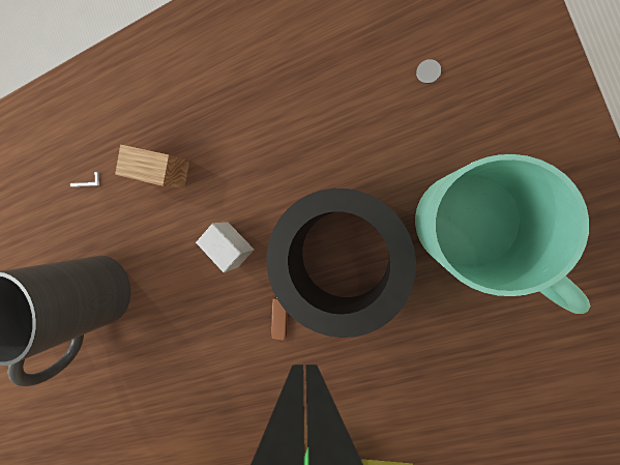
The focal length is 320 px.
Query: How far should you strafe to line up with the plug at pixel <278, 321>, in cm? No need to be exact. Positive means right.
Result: -2
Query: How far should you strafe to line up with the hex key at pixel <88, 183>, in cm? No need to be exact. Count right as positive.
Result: -23
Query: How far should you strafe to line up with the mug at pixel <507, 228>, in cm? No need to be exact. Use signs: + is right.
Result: 16
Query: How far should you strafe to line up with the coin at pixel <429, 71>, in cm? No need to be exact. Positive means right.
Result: 10
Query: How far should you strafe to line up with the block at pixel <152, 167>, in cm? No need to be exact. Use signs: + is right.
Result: -14
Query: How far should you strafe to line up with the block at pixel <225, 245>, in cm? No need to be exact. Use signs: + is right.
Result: -7
